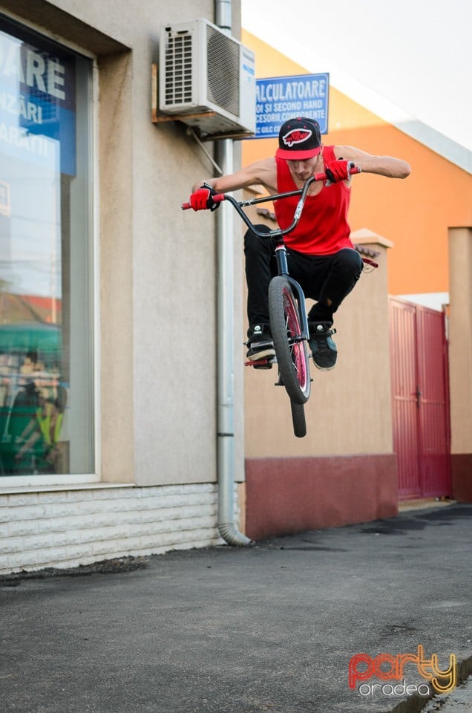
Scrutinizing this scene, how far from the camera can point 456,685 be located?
407 cm

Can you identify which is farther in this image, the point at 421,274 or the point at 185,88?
the point at 421,274

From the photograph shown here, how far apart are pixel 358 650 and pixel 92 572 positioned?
123 inches

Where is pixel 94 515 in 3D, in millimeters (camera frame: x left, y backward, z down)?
(1075, -7590, 1205)

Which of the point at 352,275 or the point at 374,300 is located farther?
the point at 374,300

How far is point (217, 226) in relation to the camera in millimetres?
9289

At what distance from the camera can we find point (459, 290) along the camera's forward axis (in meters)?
16.2

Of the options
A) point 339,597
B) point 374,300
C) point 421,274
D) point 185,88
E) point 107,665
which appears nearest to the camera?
point 107,665

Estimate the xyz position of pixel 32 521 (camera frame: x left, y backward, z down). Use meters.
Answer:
(1.43, -6.99, 1.16)

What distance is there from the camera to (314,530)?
10586 millimetres

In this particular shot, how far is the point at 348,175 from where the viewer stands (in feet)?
18.5

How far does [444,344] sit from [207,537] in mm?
8464

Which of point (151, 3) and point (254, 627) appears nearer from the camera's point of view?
point (254, 627)

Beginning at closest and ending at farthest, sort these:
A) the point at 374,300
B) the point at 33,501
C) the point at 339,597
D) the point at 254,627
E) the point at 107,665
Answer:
the point at 107,665
the point at 254,627
the point at 339,597
the point at 33,501
the point at 374,300

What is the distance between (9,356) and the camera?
7461 millimetres

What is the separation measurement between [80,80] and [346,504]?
18.6 ft

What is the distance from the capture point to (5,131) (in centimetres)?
750

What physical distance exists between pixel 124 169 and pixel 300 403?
3.33 m

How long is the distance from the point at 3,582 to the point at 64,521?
0.89 meters

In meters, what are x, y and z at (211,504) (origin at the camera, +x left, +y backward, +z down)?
(0.22, -9.02, 1.34)

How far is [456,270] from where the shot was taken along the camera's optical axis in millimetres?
16188

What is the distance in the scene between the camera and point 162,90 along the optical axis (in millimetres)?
8453

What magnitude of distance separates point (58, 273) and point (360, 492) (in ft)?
17.6
